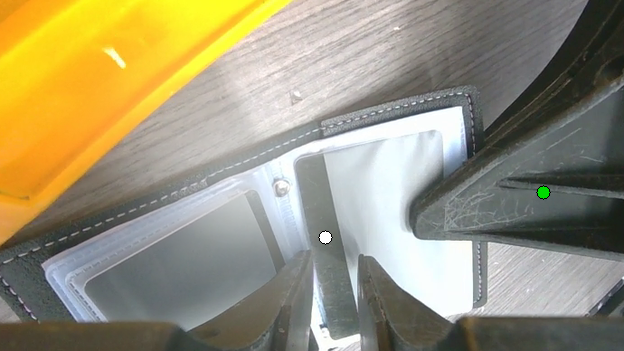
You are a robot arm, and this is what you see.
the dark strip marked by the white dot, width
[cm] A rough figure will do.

Around 1 cm

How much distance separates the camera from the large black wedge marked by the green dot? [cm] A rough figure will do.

Around 14 cm

